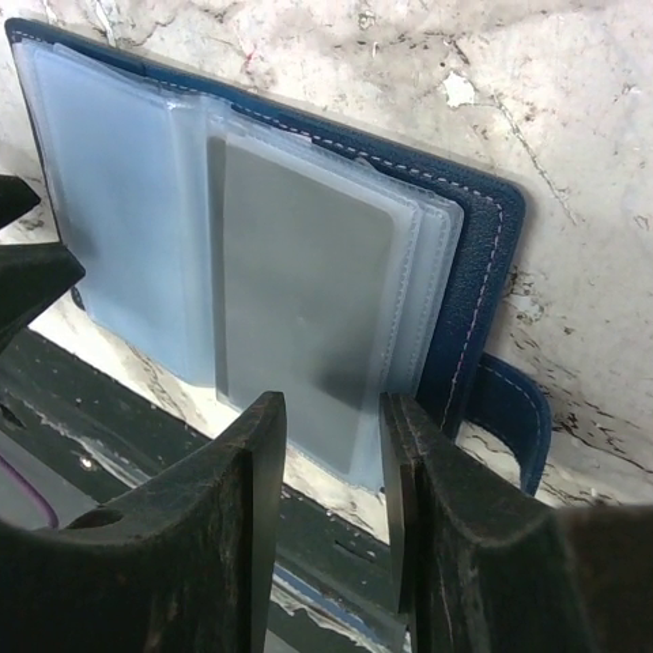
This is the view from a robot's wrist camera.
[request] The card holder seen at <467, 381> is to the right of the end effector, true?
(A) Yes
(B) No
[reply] A
